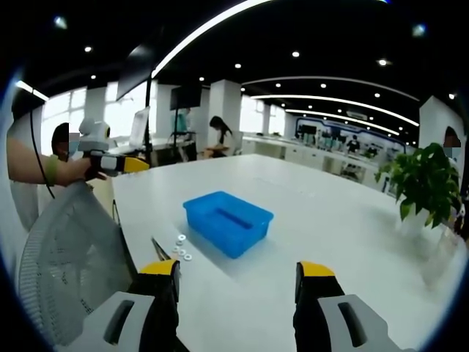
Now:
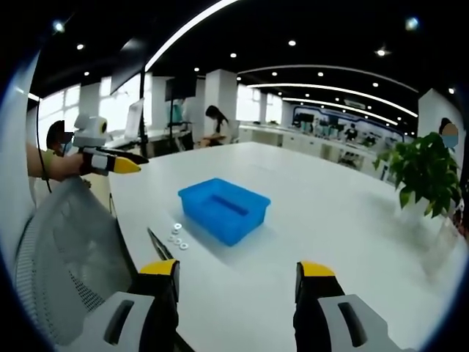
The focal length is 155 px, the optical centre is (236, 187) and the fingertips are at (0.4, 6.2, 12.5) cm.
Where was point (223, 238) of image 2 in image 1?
[226, 251]
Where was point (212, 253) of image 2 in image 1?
[216, 265]
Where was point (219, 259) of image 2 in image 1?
[223, 271]
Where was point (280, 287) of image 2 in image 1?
[281, 299]
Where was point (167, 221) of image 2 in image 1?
[171, 232]
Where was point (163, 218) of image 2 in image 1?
[167, 228]
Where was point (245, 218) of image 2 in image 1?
[249, 232]
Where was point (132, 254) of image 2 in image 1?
[134, 261]
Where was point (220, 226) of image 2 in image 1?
[224, 239]
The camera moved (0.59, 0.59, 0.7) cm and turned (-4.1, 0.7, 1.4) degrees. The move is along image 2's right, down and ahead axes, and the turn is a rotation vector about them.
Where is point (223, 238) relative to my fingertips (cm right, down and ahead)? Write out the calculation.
In image 1: (226, 251)
Lens distortion: small
Corrected for the turn = (226, 251) rotated by (4.1, -0.7, -1.4) degrees = (226, 239)
Parallax in x = 226 - 223 = 3 px, too small to triangulate
Estimated depth ≈ 26.4 cm
Right of the camera ≈ -2.4 cm
Down from the camera ≈ 9.0 cm
From the fingertips = (right, down, depth) - fingertips = (-2.4, 9.0, 26.4) - (0.4, 6.2, 12.5) = (-2.8, 2.8, 13.9) cm
Would closing now pinch that exact spot? no
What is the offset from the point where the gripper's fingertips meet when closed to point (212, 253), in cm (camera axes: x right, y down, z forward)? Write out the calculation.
In image 1: (216, 265)
Lens distortion: small
Corrected for the turn = (216, 265) rotated by (4.1, -0.7, -1.4) degrees = (216, 252)
Parallax in x = 216 - 212 = 4 px, too small to triangulate
Estimated depth ≈ 24.4 cm
Right of the camera ≈ -4.0 cm
Down from the camera ≈ 11.0 cm
From the fingertips = (right, down, depth) - fingertips = (-4.0, 11.0, 24.4) - (0.4, 6.2, 12.5) = (-4.4, 4.8, 11.9) cm
Would closing now pinch that exact spot? no
